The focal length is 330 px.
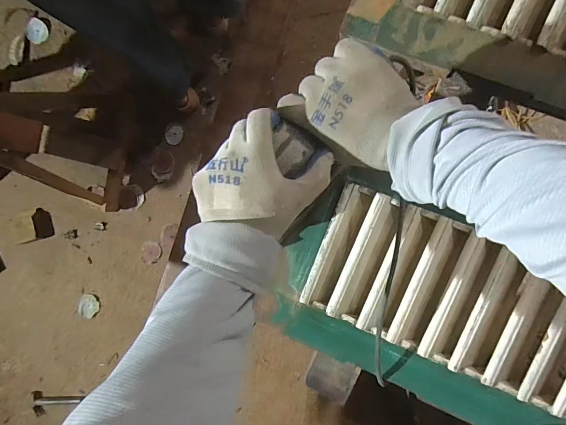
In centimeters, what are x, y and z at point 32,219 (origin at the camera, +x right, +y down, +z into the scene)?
(-103.2, 2.9, 138.1)

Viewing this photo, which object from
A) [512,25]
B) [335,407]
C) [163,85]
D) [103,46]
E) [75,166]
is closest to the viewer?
[512,25]

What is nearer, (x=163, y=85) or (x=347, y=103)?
(x=347, y=103)

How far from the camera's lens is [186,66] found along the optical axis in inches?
47.98

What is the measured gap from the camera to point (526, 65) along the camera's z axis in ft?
1.342

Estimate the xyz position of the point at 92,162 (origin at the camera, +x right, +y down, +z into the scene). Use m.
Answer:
(-0.756, -0.200, 1.329)

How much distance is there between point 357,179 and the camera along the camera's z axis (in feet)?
1.445

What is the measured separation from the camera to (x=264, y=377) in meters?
1.267

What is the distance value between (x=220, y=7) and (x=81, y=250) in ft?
3.648

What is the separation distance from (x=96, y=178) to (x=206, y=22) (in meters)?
0.748

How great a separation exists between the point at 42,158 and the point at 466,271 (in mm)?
1434

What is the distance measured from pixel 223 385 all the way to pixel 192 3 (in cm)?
123.5

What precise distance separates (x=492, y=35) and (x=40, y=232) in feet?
5.404

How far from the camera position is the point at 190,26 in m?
1.160

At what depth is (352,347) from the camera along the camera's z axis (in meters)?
0.451

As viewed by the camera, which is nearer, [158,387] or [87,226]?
[158,387]

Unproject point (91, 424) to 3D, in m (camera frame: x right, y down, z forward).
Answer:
(-0.116, 0.129, 0.204)

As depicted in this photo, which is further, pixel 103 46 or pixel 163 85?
pixel 163 85

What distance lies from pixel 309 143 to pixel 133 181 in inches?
47.31

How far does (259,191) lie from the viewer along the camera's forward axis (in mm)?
278

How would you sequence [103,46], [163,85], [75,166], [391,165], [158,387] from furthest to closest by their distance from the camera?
[75,166] > [163,85] > [103,46] > [391,165] > [158,387]

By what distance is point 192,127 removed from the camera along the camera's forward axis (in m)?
1.304

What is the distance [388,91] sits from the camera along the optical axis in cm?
28.7
